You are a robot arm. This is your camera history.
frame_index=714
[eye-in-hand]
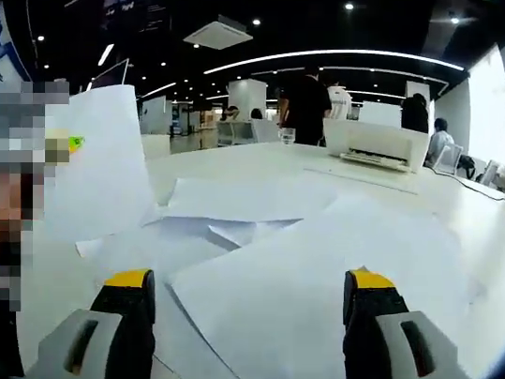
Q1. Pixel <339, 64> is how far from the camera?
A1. About 4.07 m

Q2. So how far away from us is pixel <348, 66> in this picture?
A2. About 3.96 m

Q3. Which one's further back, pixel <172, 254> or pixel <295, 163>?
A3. Pixel <295, 163>

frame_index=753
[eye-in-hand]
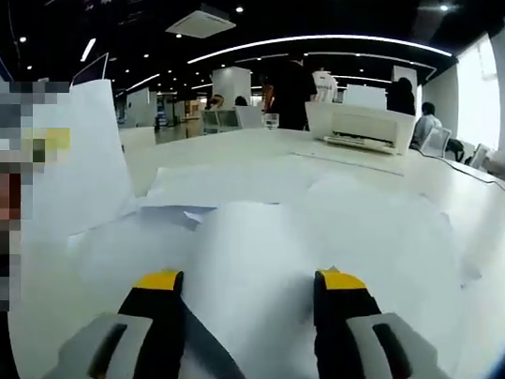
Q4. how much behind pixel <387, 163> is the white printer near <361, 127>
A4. About 0.21 m

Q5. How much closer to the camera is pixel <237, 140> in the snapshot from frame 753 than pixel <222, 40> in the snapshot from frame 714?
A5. 2.10 m

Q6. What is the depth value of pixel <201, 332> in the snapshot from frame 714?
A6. About 0.09 m

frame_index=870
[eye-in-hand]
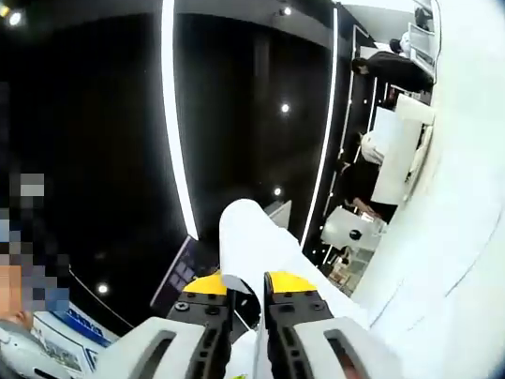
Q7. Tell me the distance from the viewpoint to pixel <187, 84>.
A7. About 1.87 m

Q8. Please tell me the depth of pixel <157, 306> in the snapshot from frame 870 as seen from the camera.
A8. About 0.97 m

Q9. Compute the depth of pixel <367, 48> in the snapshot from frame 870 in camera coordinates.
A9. About 3.75 m

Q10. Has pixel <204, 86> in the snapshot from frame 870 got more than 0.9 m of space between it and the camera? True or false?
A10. True

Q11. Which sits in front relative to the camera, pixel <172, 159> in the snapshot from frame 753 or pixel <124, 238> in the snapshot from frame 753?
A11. Pixel <124, 238> in the snapshot from frame 753

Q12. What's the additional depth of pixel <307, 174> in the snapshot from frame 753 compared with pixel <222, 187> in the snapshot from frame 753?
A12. About 0.06 m

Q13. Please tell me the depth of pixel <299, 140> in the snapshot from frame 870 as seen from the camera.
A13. About 3.63 m

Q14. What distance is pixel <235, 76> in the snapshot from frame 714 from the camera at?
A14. About 4.52 m

